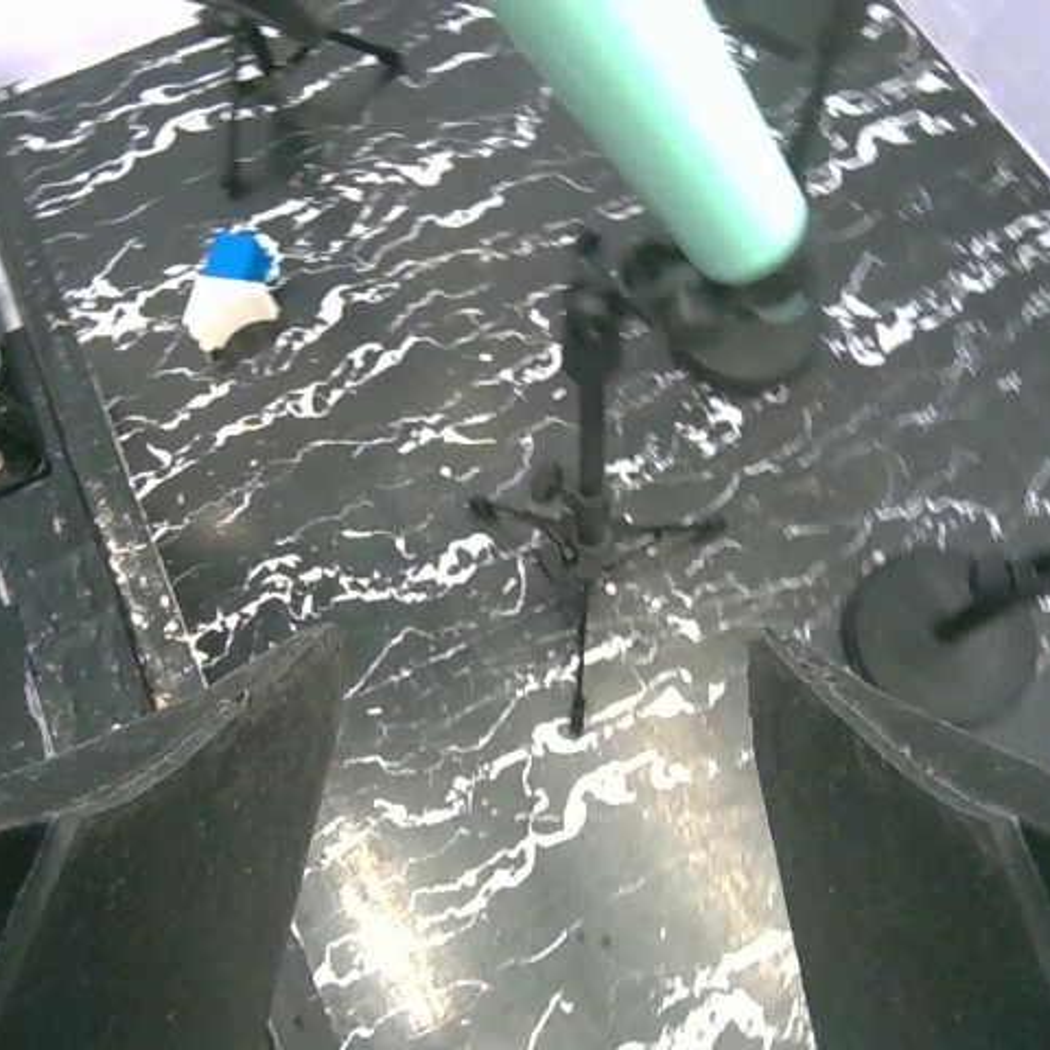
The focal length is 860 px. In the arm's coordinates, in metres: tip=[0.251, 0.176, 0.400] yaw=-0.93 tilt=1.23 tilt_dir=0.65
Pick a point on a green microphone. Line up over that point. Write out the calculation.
Green microphone: pixel (644, 71)
Spot straight below the gripper: (564, 799)
Gap right in the picture ≈ 0.019 m
Gap up in the picture ≈ 0.108 m
Picture right, in the arm's axes = (cos(yaw), sin(yaw)) = (cos(-0.93), sin(-0.93)) = (0.598, -0.802)
Picture up, in the arm's axes = (-sin(yaw), cos(yaw)) = (0.802, 0.598)
Move = gap right · picture right + gap up · picture up = 0.019 · (0.598, -0.802) + 0.108 · (0.802, 0.598) = (0.098, 0.049) m
Target = tip + move = (0.251, 0.176) + (0.098, 0.049) = (0.349, 0.225) m
Distance to move = √(0.098² + 0.049²) = 0.110 m
Lined up already (within 0.02 m)? 0.110 ≥ 0.02, so no
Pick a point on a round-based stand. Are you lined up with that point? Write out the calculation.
Round-based stand: pixel (970, 679)
Spot straight below the gripper: (564, 799)
Gap right in the picture ≈ 0.242 m
Gap up in the picture ≈ 0.068 m
Picture right, in the arm's axes = (cos(yaw), sin(yaw)) = (cos(-0.93), sin(-0.93)) = (0.598, -0.802)
Picture up, in the arm's axes = (-sin(yaw), cos(yaw)) = (0.802, 0.598)
Move = gap right · picture right + gap up · picture up = 0.242 · (0.598, -0.802) + 0.068 · (0.802, 0.598) = (0.199, -0.153) m
Target = tip + move = (0.251, 0.176) + (0.199, -0.153) = (0.450, 0.023) m
Distance to move = √(0.199² + (-0.153)²) = 0.251 m
Lined up (within 0.02 m)? 0.251 ≥ 0.02, so no
